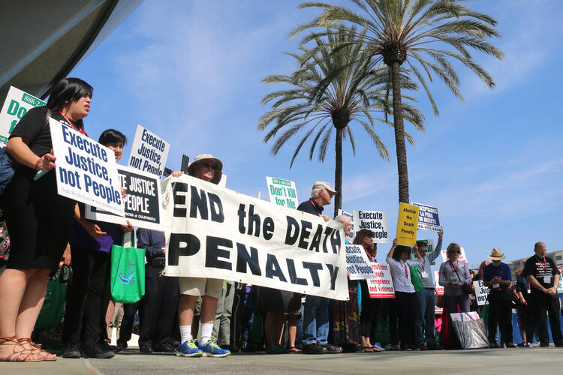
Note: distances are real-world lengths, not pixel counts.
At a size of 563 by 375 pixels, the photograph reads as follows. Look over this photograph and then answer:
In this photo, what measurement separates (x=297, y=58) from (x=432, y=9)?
233 inches

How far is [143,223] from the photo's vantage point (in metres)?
4.75

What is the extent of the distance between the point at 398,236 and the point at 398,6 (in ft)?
33.5

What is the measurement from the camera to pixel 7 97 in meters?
6.26

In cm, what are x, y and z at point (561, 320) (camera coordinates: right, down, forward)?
(776, 369, 1404)

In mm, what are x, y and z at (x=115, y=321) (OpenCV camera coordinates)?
(-3251, 2632, 9969)

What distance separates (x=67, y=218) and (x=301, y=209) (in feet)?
11.3

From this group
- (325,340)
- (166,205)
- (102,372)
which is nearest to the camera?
(102,372)

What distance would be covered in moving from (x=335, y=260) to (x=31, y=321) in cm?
386

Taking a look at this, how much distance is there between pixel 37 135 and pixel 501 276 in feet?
29.7

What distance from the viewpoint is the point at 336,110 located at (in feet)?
71.5

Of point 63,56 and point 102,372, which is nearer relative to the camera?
point 102,372

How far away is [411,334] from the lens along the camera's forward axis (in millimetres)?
8453

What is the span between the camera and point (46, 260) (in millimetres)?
3426

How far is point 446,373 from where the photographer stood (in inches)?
114

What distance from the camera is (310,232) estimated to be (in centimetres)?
627

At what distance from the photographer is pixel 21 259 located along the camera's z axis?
10.9ft

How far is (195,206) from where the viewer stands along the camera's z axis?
4980 millimetres

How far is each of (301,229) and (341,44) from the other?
12829mm

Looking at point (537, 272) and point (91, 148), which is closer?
point (91, 148)

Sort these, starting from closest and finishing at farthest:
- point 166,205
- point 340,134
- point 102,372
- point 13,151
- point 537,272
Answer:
point 102,372 → point 13,151 → point 166,205 → point 537,272 → point 340,134

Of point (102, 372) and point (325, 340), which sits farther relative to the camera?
point (325, 340)

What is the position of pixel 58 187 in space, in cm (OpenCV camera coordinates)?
(-144, 0, 326)
